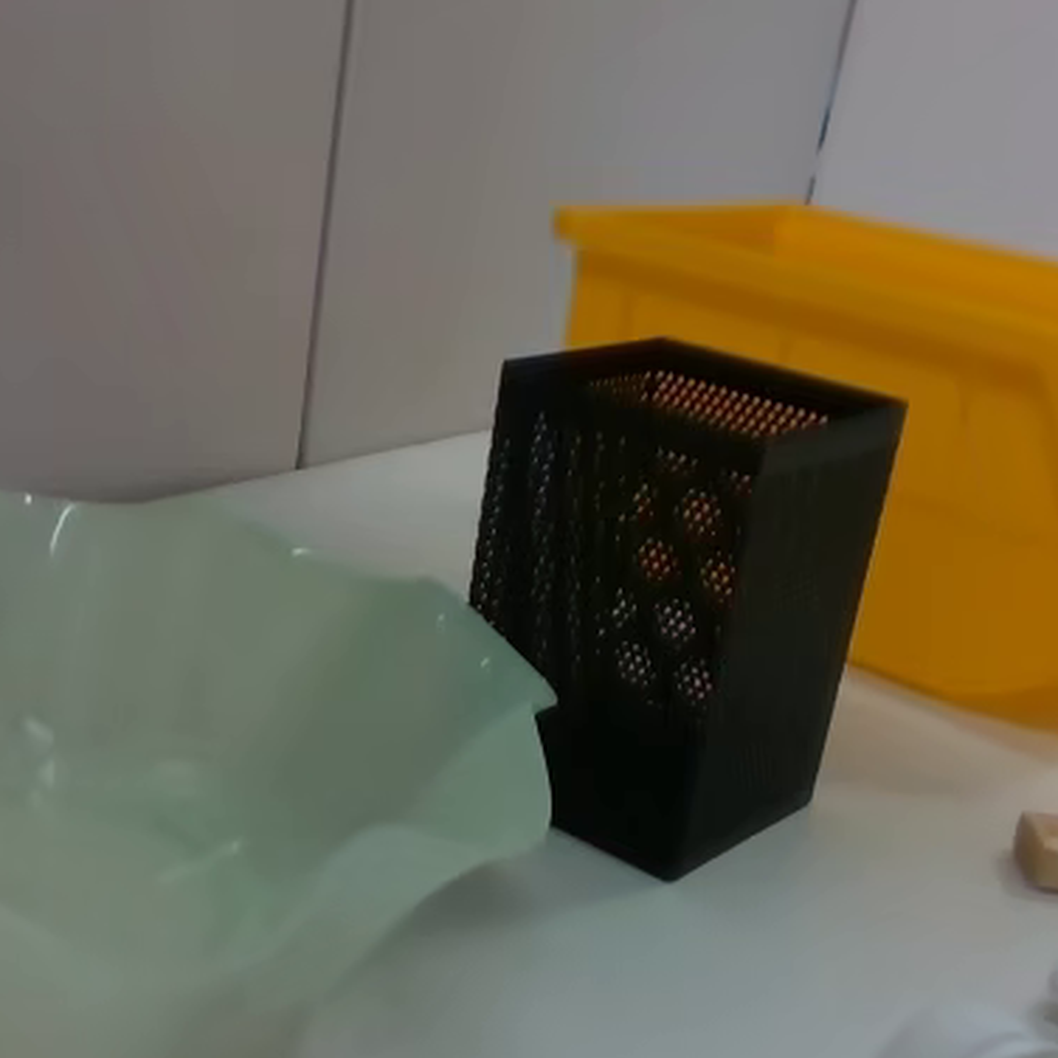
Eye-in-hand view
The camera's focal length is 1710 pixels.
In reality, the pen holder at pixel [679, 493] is 10 centimeters wide.
